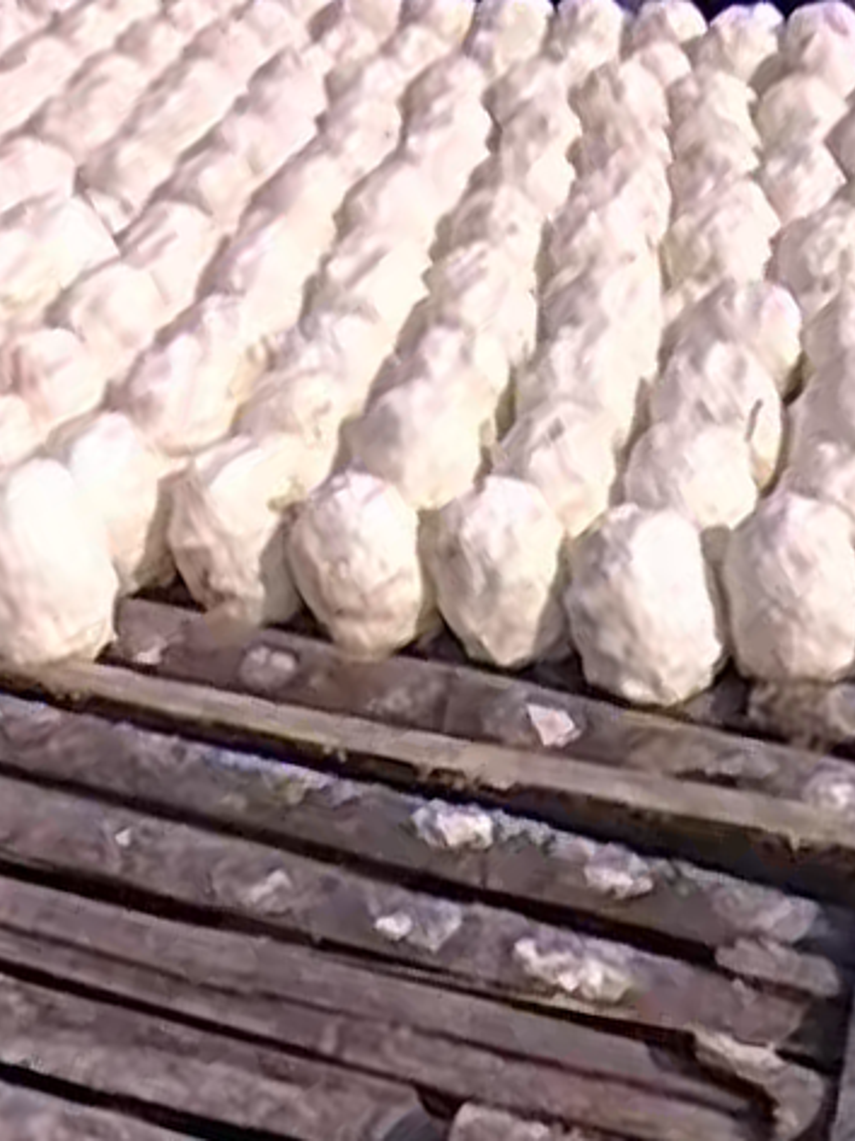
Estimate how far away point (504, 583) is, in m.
0.96
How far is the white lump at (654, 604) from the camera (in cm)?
96.6
